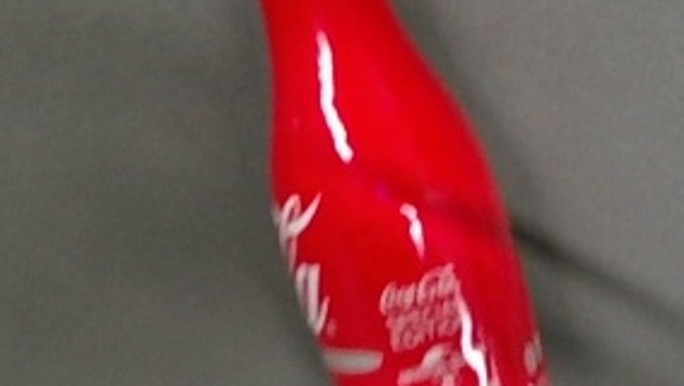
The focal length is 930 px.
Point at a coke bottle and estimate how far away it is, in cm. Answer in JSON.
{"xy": [388, 208], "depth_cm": 20.7}
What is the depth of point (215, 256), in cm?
25.9
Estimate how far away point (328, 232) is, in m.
0.210
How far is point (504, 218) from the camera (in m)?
0.222
